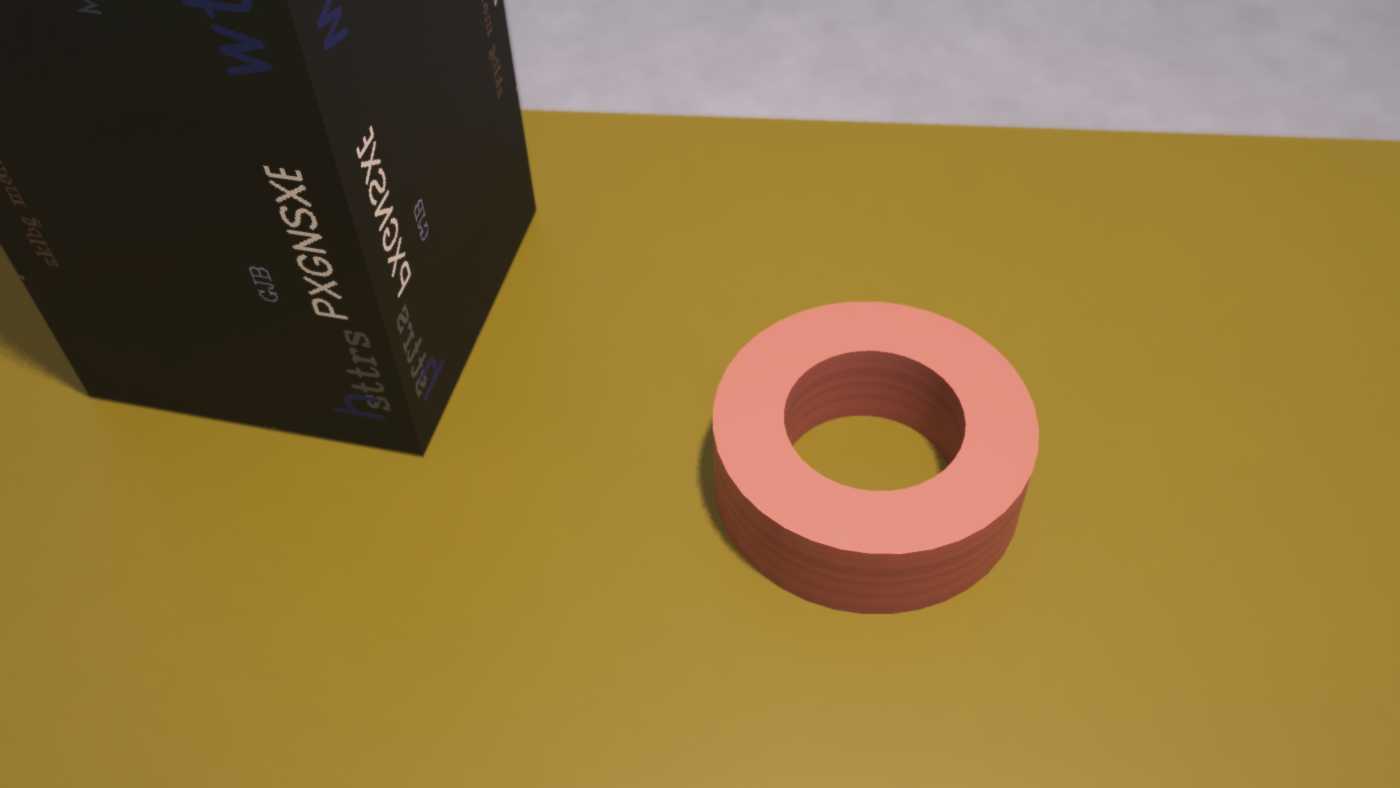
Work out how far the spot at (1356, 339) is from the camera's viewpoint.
26.7 centimetres
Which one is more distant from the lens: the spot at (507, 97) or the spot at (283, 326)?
the spot at (507, 97)
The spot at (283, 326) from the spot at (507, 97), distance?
6.9 centimetres
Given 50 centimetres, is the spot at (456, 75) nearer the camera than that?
yes
